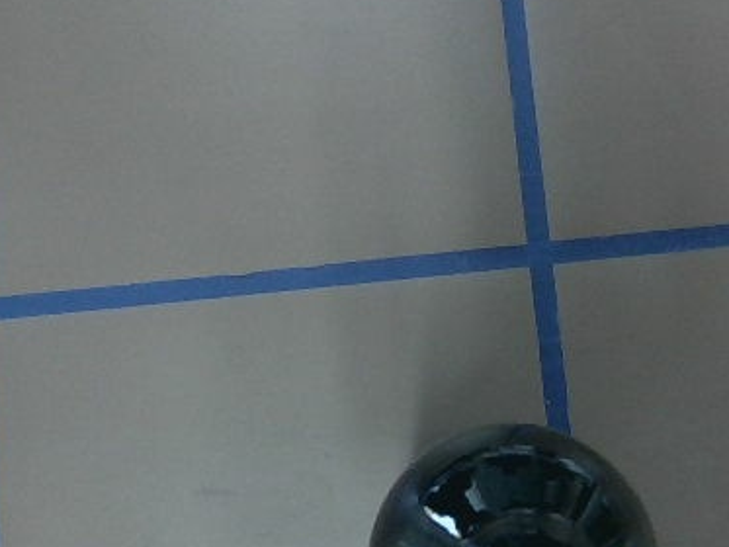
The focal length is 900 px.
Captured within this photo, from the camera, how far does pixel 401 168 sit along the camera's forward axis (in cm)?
39.2

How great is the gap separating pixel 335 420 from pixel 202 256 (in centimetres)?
9.0

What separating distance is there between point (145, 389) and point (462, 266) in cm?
14.3

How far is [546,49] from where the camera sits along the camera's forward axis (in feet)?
1.301

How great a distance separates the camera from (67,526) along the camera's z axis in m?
0.375

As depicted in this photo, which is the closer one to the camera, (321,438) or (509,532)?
(509,532)

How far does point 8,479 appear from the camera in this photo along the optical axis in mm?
380

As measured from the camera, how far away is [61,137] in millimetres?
404

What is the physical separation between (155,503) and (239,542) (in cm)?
3.9

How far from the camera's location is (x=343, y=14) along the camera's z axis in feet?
1.329

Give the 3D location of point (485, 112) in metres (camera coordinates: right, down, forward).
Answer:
(0.052, -0.069, 0.394)

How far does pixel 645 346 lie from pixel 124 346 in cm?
21.9

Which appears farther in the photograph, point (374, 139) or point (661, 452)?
point (374, 139)

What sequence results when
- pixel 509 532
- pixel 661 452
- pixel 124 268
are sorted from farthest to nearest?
1. pixel 124 268
2. pixel 661 452
3. pixel 509 532

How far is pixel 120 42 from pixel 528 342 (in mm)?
219

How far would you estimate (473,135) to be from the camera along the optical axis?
1.287 ft

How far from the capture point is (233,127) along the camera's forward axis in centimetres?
40.0

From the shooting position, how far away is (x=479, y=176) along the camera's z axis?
389 millimetres

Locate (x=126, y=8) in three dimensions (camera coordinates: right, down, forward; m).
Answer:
(-0.103, -0.115, 0.412)

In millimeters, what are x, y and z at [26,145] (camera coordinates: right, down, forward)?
(-144, -54, 404)

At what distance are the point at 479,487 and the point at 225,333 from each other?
0.198 metres

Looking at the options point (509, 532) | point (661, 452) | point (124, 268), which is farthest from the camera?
point (124, 268)

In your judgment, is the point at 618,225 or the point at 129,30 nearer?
the point at 618,225
